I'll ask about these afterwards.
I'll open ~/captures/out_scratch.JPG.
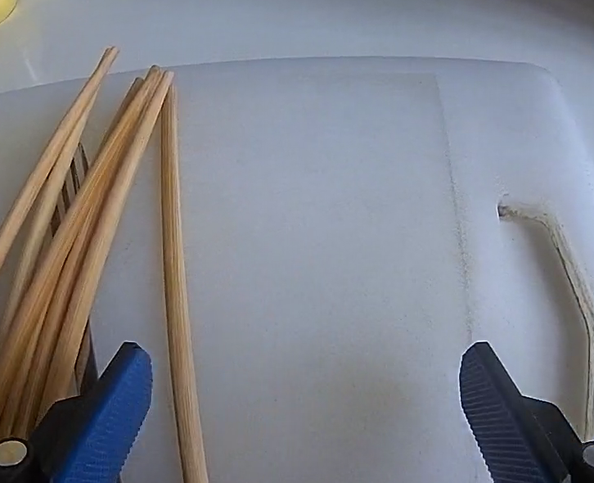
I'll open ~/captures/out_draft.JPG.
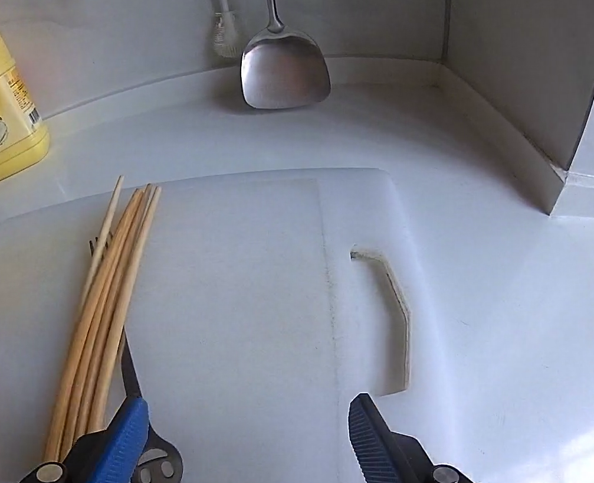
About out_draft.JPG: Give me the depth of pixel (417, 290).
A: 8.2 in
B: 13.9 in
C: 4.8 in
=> A: 8.2 in
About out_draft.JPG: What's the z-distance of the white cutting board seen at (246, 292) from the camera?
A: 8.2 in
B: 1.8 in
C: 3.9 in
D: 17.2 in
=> A: 8.2 in
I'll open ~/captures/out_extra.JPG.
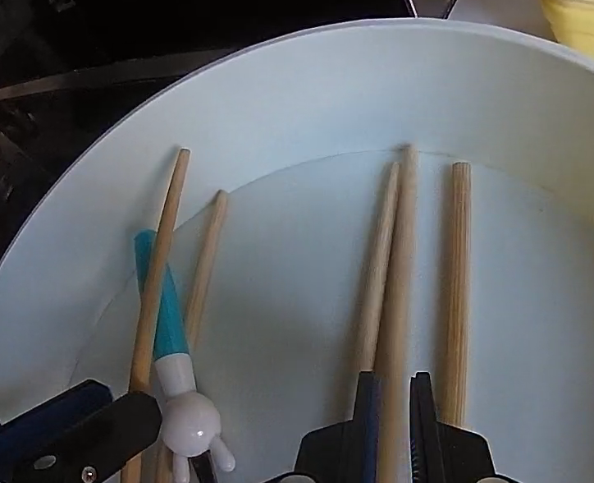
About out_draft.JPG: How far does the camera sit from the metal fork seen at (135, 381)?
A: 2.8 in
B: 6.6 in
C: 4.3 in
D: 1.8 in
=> B: 6.6 in
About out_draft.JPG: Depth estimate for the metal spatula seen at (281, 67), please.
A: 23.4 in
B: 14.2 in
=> B: 14.2 in
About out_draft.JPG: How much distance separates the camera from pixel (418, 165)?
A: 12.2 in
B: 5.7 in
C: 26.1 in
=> A: 12.2 in
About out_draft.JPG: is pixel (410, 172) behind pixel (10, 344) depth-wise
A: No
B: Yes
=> B: Yes
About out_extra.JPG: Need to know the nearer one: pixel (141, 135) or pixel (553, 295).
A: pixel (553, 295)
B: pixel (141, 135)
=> A: pixel (553, 295)
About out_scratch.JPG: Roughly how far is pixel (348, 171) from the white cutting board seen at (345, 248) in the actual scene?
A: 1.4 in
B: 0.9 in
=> A: 1.4 in
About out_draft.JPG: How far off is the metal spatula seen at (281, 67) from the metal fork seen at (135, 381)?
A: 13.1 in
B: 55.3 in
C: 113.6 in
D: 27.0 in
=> A: 13.1 in
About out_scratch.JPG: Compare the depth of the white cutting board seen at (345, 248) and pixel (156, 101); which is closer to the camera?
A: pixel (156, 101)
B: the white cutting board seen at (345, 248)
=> B: the white cutting board seen at (345, 248)
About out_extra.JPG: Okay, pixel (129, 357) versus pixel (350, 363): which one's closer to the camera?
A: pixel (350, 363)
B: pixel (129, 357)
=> A: pixel (350, 363)
